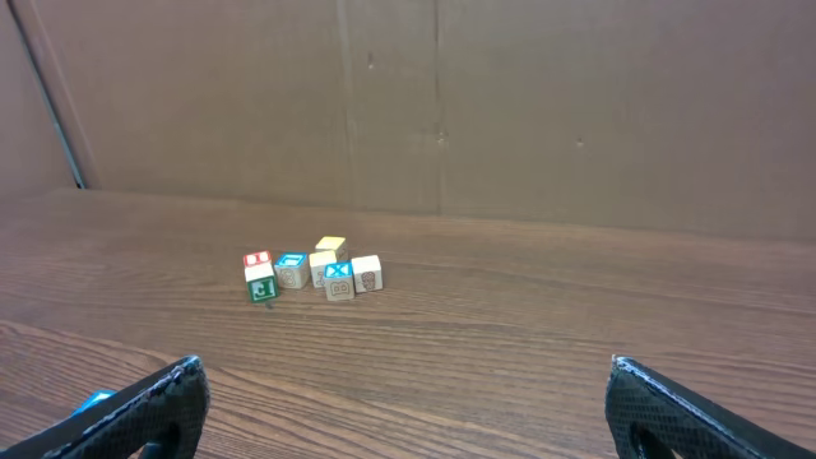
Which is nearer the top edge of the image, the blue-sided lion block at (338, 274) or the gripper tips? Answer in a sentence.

The blue-sided lion block at (338, 274) is nearer the top of the image than the gripper tips.

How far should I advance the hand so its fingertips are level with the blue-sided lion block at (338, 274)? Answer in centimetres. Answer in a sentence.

In the pointing direction, the distance still to close between the jaws and the blue-sided lion block at (338, 274) is 31.5 cm.

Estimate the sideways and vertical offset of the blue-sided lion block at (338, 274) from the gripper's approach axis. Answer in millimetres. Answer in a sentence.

Aligning the claw with the blue-sided lion block at (338, 274) in gripper coordinates takes 73 mm to the left and 162 mm down.

